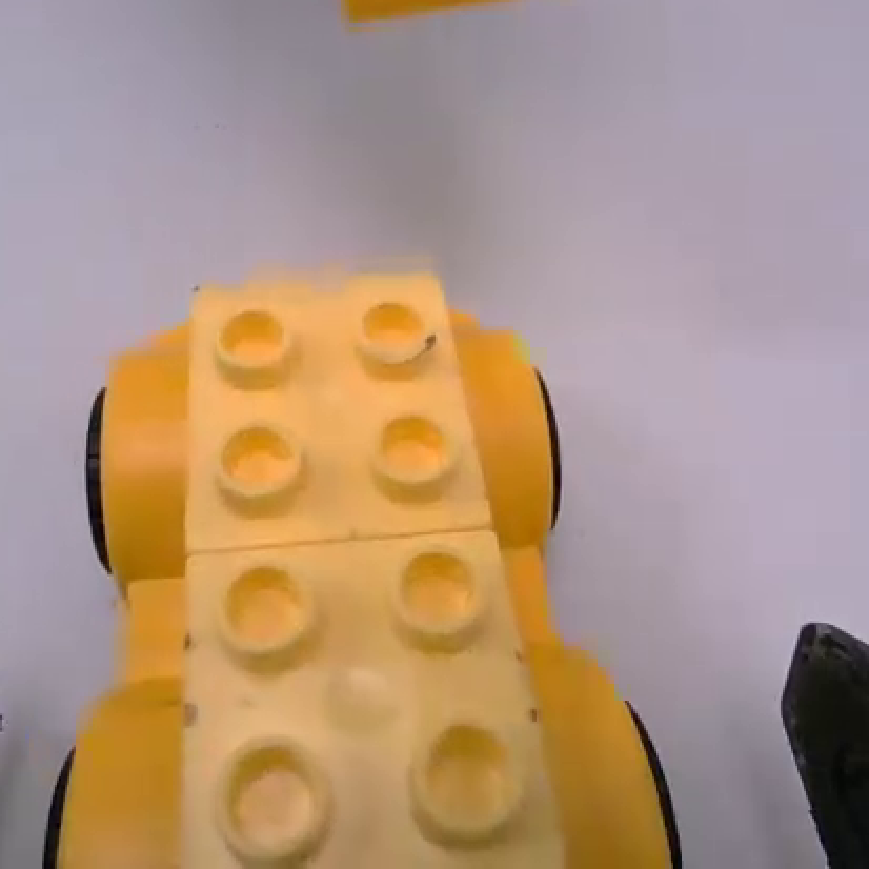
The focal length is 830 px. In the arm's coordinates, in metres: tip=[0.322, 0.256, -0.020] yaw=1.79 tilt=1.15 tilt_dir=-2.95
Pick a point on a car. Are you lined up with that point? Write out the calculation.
Car: at (339, 596)
Spot straight below the gripper: (387, 676)
Error right in the picture ≈ -0.005 m
Error up in the picture ≈ 0.000 m
Picture right, in the arm's axes = (cos(yaw), sin(yaw)) = (cos(1.79), sin(1.79)) = (-0.217, 0.976)
Picture up, in the arm's axes = (-sin(yaw), cos(yaw)) = (-0.976, -0.217)
Move = error right · picture right + error up · picture up = -0.005 · (-0.217, 0.976) + 0.000 · (-0.976, -0.217) = (0.001, -0.005) m
New position = tip + move = (0.322, 0.256) + (0.001, -0.005) = (0.323, 0.251) m
Length of the move = √(0.001² + (-0.005)²) = 0.005 m
Lined up (within 0.02 m)? 0.005 < 0.02, so yes
